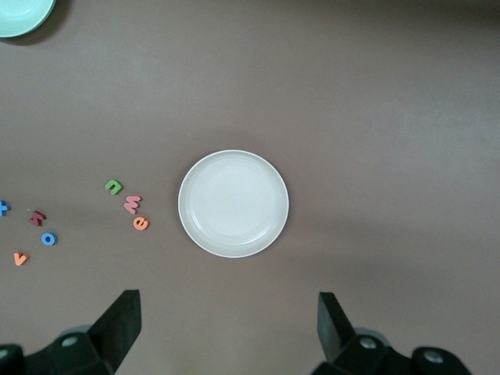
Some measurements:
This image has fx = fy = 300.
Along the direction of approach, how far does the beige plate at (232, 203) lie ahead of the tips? 0.402 m forward.
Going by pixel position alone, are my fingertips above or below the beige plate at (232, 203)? Below.
